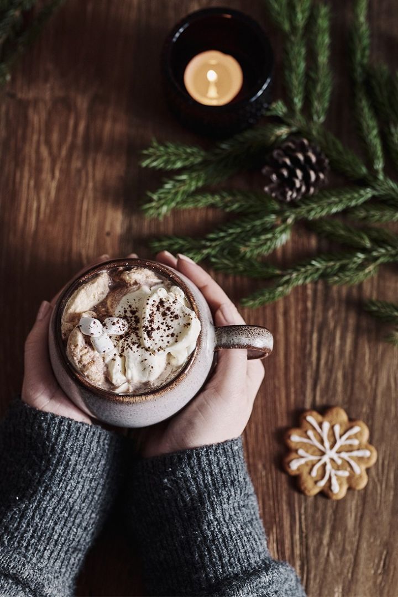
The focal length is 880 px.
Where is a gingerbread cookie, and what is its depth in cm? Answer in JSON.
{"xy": [329, 453], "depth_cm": 62.6}
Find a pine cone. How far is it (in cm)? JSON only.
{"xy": [295, 170], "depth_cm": 63.8}
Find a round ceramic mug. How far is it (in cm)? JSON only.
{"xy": [171, 389], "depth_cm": 52.9}
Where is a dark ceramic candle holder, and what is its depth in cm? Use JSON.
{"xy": [226, 42], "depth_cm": 66.2}
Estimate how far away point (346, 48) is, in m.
0.69
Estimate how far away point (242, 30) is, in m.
0.65
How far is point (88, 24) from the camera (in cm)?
69.0
